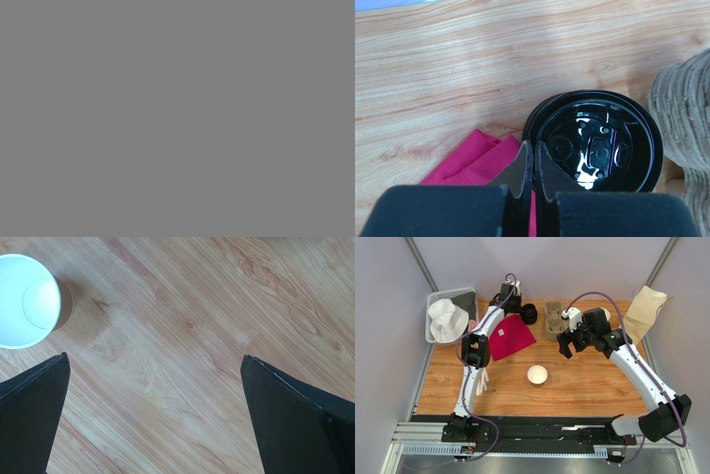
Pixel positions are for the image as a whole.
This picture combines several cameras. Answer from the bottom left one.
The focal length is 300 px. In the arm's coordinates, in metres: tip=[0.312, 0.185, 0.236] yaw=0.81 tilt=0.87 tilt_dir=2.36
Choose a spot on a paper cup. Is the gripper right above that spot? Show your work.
Paper cup: at (12, 301)
Spot straight below the gripper: (154, 340)
Offset right in the image ≈ -0.164 m
Offset up in the image ≈ 0.047 m
Image right, in the arm's axes = (cos(yaw), sin(yaw)) = (cos(0.81), sin(0.81)) = (0.689, 0.724)
Image up, in the arm's axes = (-sin(yaw), cos(yaw)) = (-0.724, 0.689)
Move = offset right × image right + offset up × image up = -0.164 × (0.689, 0.724) + 0.047 × (-0.724, 0.689) = (-0.147, -0.086) m
Goal = tip + move = (0.312, 0.185) + (-0.147, -0.086) = (0.165, 0.099) m
Length of the move = √((-0.147)² + (-0.086)²) = 0.170 m
Lined up (within 0.02 m)? 0.170 ≥ 0.02, so no
